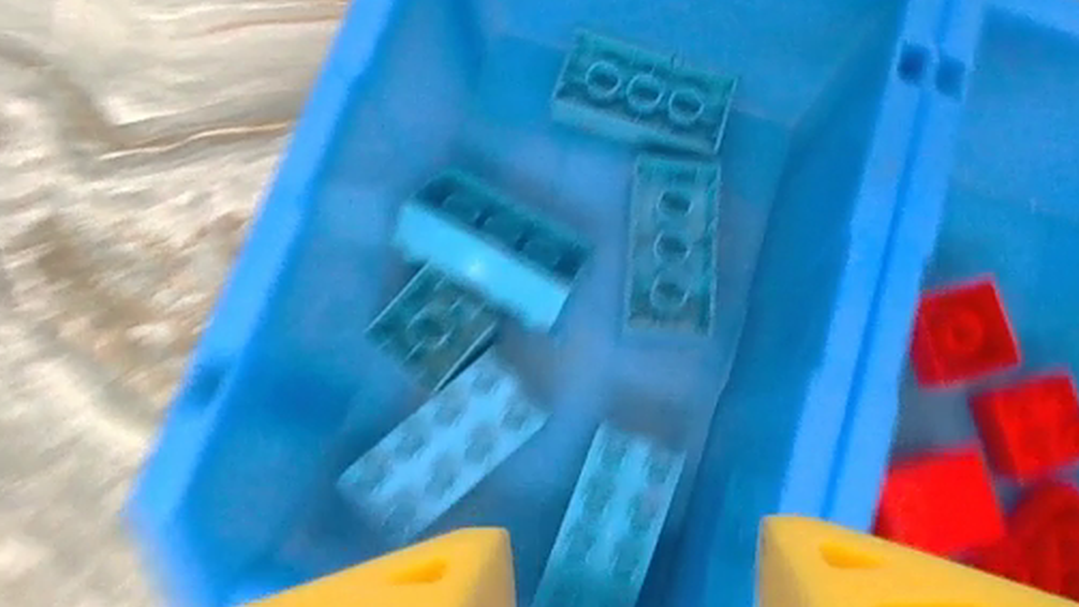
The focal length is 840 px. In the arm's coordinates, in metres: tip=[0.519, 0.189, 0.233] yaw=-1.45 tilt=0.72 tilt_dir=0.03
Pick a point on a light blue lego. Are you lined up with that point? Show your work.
Light blue lego: at (625, 490)
Spot straight below the gripper: (588, 511)
Offset right in the image ≈ 0.013 m
Offset up in the image ≈ 0.006 m
Image right, in the arm's axes = (cos(yaw), sin(yaw)) = (cos(-1.45), sin(-1.45)) = (0.121, -0.993)
Image up, in the arm's axes = (-sin(yaw), cos(yaw)) = (0.993, 0.121)
Move = offset right × image right + offset up × image up = 0.013 × (0.121, -0.993) + 0.006 × (0.993, 0.121) = (0.008, -0.012) m
New position = tip + move = (0.519, 0.189) + (0.008, -0.012) = (0.527, 0.177) m
Length of the move = √(0.008² + (-0.012)²) = 0.014 m
Lined up (within 0.02 m)? 0.014 < 0.02, so yes
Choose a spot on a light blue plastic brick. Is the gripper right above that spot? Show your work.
Light blue plastic brick: at (638, 97)
Spot straight below the gripper: (588, 511)
Offset right in the image ≈ 0.020 m
Offset up in the image ≈ 0.149 m
Image right, in the arm's axes = (cos(yaw), sin(yaw)) = (cos(-1.45), sin(-1.45)) = (0.121, -0.993)
Image up, in the arm's axes = (-sin(yaw), cos(yaw)) = (0.993, 0.121)
Move = offset right × image right + offset up × image up = 0.020 × (0.121, -0.993) + 0.149 × (0.993, 0.121) = (0.150, -0.002) m
New position = tip + move = (0.519, 0.189) + (0.150, -0.002) = (0.669, 0.187) m
Length of the move = √(0.150² + (-0.002)²) = 0.150 m
Lined up (within 0.02 m)? 0.150 ≥ 0.02, so no
